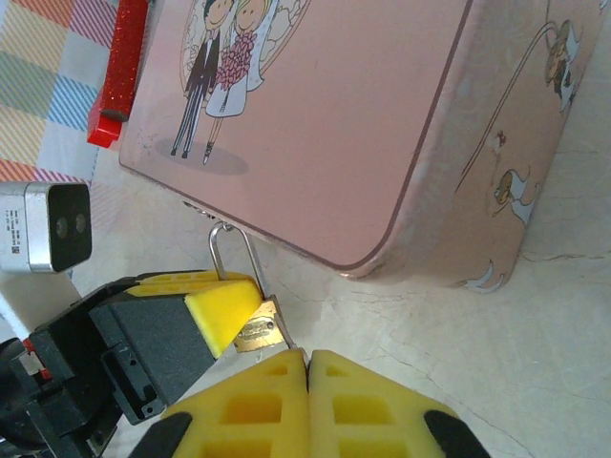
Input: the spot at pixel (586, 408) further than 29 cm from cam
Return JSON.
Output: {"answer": false}
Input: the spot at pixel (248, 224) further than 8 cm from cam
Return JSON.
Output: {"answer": true}
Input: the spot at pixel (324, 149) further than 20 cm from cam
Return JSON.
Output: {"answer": false}
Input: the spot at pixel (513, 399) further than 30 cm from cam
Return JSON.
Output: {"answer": false}
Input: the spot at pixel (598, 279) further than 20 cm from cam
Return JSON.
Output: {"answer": false}
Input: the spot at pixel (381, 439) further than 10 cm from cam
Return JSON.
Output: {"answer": false}
